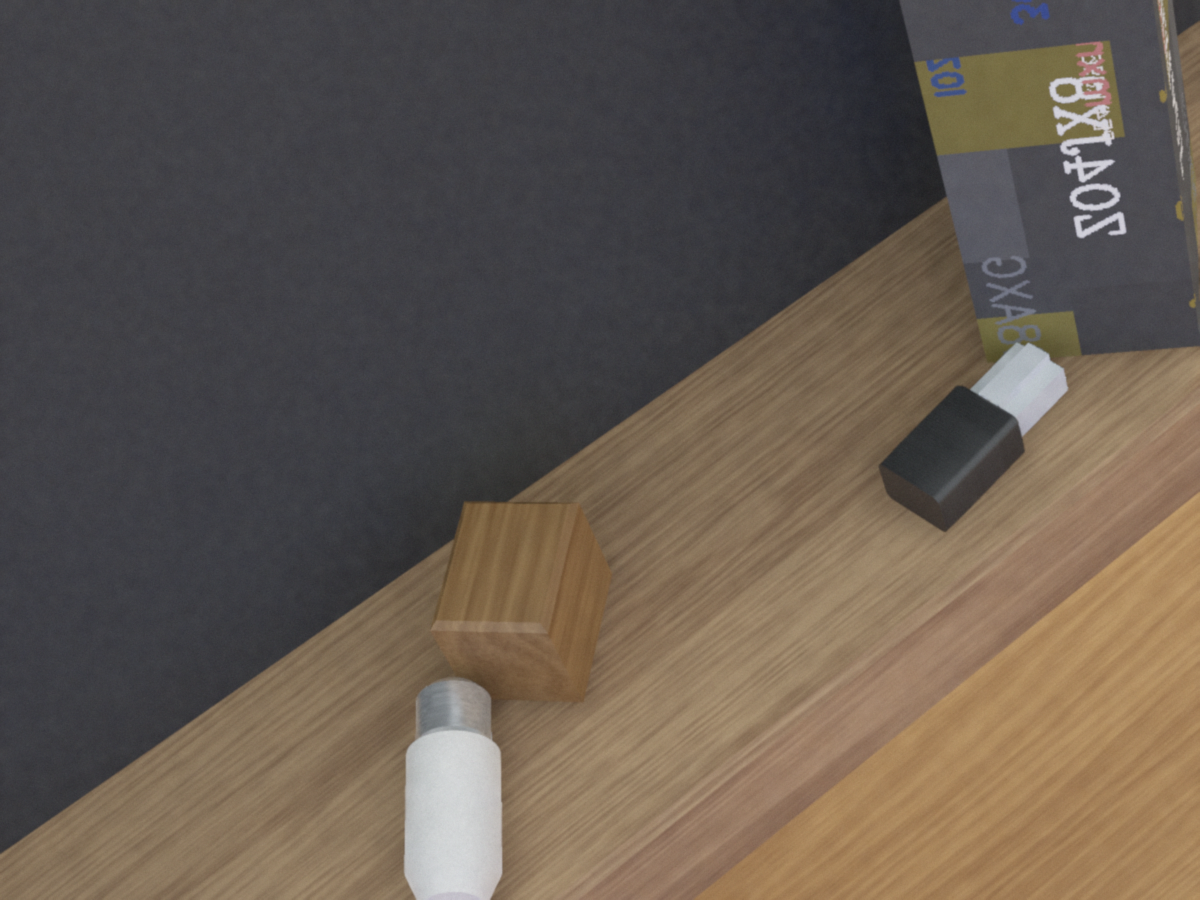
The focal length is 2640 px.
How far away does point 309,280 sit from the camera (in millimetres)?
465

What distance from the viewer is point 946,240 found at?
54.0 cm

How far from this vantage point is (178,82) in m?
0.42

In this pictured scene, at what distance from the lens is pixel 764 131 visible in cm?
50.6

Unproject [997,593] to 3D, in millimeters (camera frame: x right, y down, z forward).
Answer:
(75, 27, 498)

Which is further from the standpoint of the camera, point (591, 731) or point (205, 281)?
point (591, 731)

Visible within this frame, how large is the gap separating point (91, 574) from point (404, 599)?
0.227 feet

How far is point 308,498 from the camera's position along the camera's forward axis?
49.8cm

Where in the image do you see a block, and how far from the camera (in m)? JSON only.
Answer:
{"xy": [523, 600], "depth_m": 0.480}

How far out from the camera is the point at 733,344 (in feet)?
1.77

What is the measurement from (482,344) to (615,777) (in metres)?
0.09

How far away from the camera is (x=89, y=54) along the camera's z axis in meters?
0.41

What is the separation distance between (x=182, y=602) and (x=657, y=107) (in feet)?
0.42

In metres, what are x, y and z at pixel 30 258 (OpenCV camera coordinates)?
(-0.093, -0.031, 0.429)

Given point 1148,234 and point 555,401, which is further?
point 555,401

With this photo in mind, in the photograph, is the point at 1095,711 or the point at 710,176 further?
the point at 1095,711

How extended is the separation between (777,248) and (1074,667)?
77.6 cm

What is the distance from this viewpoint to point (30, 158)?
0.42 meters
